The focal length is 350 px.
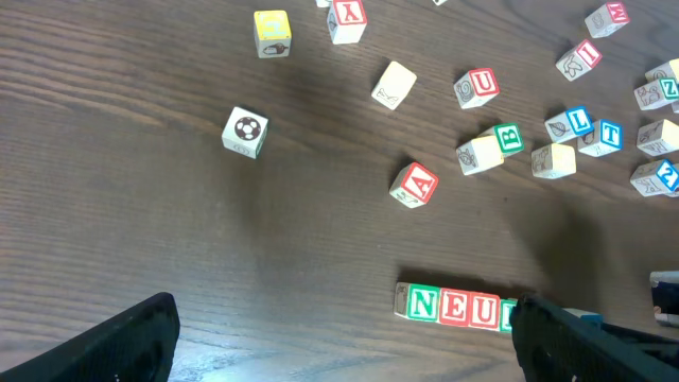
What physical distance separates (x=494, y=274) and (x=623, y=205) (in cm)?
20.3

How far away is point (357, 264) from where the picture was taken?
1.051 ft

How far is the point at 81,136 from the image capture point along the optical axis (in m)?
0.287

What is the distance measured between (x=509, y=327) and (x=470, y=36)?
323 mm

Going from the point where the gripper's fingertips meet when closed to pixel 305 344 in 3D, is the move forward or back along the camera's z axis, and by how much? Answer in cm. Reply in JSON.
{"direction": "forward", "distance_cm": 20.0}

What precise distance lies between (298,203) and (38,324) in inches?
8.49

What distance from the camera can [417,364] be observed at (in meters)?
0.315

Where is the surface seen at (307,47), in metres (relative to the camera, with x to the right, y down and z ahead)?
(-0.036, -0.149, 0.354)

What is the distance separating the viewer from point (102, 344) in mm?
69

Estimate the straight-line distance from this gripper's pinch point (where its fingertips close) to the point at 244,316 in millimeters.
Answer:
222

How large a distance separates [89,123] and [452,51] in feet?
1.227

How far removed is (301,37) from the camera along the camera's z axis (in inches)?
13.97

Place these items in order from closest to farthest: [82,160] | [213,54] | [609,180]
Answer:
[82,160] < [213,54] < [609,180]

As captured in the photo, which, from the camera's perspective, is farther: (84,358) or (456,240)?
(456,240)

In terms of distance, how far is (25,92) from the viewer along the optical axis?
0.284 m

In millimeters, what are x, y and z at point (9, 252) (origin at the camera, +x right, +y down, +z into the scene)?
(-252, 46, 259)

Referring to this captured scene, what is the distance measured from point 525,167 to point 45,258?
0.462m

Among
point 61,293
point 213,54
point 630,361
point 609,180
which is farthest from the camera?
point 609,180

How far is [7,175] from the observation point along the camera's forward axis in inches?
10.60

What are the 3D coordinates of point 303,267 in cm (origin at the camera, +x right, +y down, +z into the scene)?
(-3.4, 6.8, 30.9)

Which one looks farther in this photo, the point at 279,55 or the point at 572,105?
the point at 572,105

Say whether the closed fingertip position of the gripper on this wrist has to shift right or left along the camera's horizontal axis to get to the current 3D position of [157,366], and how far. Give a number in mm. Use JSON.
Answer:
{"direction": "left", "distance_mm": 46}

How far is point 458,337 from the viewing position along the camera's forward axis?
32.9 centimetres

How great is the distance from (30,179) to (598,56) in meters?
0.591

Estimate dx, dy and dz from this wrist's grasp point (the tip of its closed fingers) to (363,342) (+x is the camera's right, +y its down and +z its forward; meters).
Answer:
(0.020, 0.101, 0.213)

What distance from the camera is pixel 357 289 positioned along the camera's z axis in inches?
12.44

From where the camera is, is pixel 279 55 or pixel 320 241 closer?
pixel 320 241
